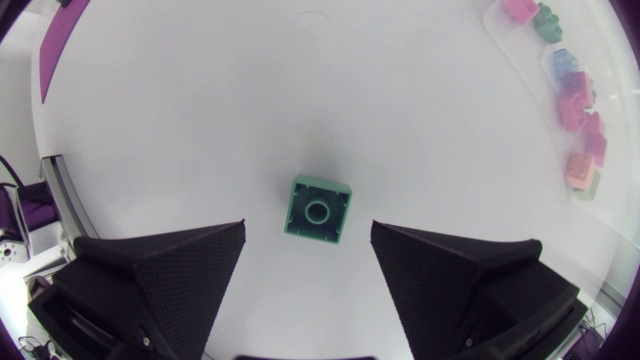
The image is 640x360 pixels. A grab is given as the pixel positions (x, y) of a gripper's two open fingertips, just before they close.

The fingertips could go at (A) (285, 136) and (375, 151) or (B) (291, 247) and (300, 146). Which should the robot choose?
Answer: B

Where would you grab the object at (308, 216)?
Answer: [[274, 194], [361, 212]]

